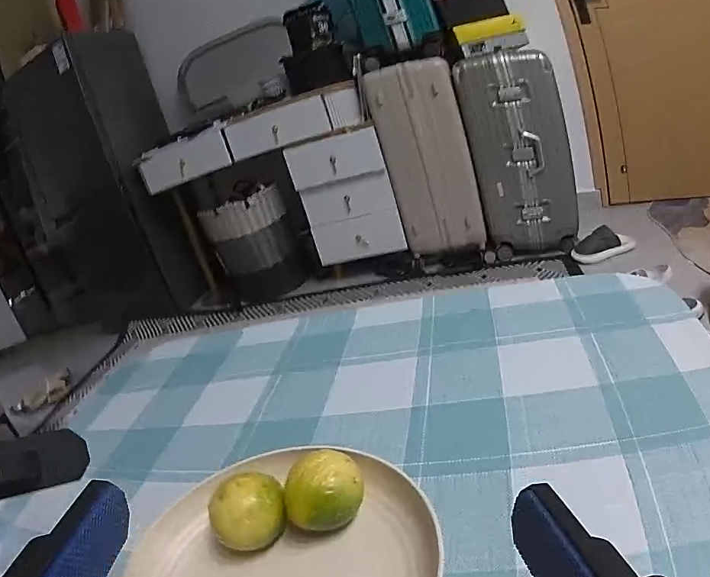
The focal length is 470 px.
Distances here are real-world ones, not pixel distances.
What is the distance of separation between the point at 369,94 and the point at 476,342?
145.2 cm

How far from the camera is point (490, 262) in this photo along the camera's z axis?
6.013ft

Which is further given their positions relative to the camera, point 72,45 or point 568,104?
point 568,104

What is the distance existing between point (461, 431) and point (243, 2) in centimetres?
227.6

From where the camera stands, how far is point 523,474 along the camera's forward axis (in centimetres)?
27.7

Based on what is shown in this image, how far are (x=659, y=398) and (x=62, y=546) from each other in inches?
14.61

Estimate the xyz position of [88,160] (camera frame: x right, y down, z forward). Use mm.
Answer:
(-1202, -637, 1868)

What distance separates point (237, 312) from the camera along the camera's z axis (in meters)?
2.014

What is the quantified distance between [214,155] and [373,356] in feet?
5.349

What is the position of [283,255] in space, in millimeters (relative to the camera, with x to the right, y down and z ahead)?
(-306, -146, 2022)

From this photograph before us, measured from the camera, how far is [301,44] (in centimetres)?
172.5

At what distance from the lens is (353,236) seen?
1.926m

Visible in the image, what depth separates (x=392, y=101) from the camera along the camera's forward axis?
5.456 feet

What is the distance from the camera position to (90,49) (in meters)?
1.748

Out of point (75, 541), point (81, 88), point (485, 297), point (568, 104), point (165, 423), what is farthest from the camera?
point (568, 104)

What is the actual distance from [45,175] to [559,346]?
246.2cm

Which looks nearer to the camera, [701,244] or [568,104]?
[701,244]

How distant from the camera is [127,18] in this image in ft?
6.606

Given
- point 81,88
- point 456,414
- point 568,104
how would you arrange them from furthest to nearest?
point 568,104, point 81,88, point 456,414

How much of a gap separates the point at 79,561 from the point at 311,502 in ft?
0.649

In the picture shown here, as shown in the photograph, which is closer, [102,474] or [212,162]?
[102,474]

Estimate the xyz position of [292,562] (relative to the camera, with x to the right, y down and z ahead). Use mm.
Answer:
(-37, 167, 252)

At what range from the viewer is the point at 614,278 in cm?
47.3
